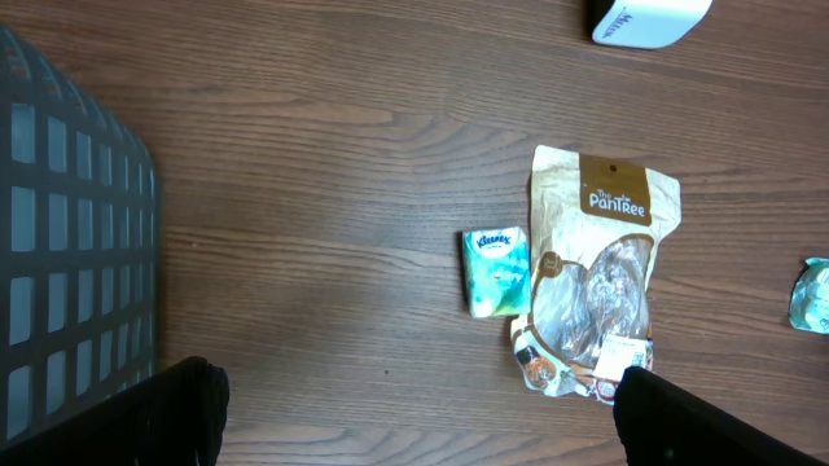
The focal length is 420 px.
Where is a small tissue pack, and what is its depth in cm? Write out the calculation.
Location: (496, 271)
Edge pixels: (491, 229), (499, 316)
Apparent size = sqrt((499 - 491)**2 + (316 - 229)**2) = 87 px
Physical size ~ 7.5 cm
Depth = focal length * physical size / apparent size = 420 * 7.5 / 87 = 36.2 cm
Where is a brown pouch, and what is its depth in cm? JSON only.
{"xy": [596, 271], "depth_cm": 37.6}
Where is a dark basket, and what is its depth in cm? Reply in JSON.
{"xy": [78, 259], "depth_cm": 21.3}
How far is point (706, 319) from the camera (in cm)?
42.4
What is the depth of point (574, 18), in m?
0.413
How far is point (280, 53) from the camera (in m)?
0.371
